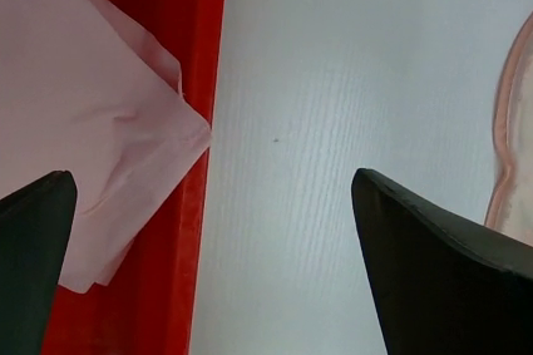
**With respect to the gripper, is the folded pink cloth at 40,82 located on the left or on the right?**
Left.

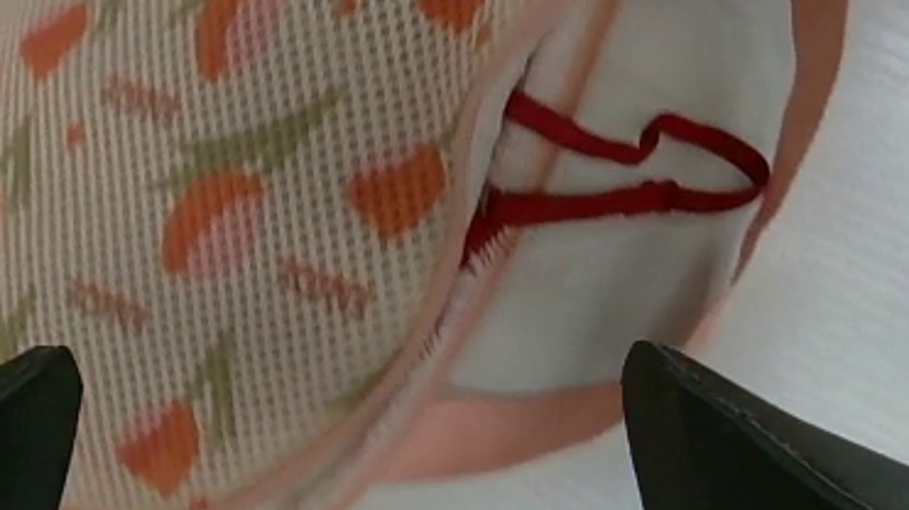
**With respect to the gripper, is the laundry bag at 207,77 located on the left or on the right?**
Left.

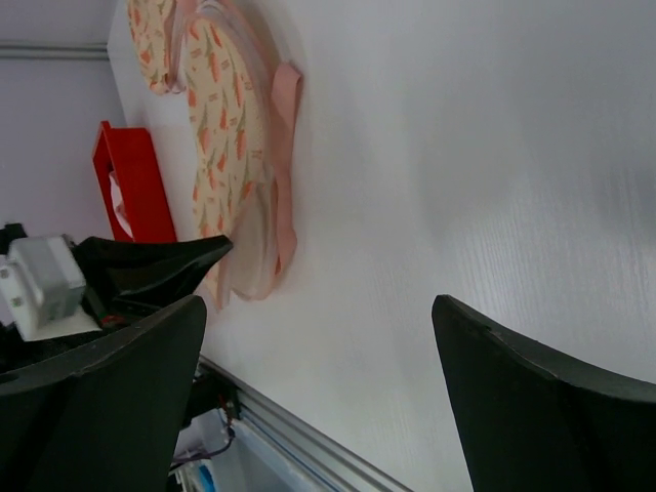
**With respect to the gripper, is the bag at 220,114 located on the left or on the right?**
Left.

